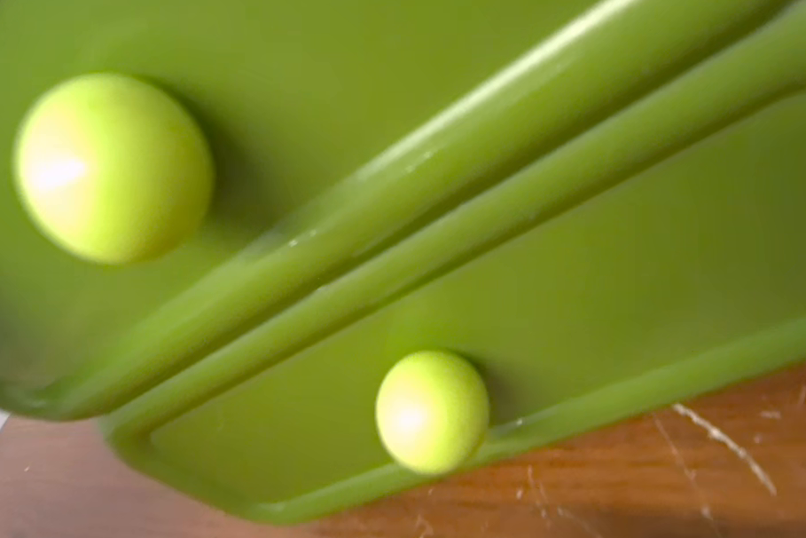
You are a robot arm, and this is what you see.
- gripper opening for the round green knob seen at (x=112, y=154): 2.4 centimetres
- sensor-to-round green knob seen at (x=112, y=154) distance: 7.5 centimetres
